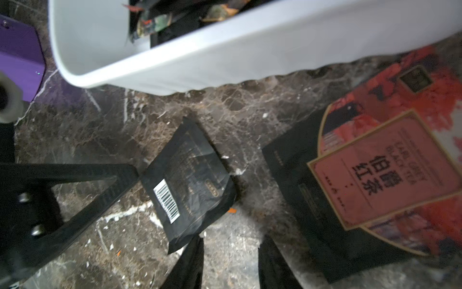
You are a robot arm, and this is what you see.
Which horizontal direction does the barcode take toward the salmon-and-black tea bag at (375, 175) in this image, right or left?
Right.
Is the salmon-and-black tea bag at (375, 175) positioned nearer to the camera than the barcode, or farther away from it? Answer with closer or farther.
Closer.
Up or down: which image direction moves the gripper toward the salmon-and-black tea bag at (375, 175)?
Up.
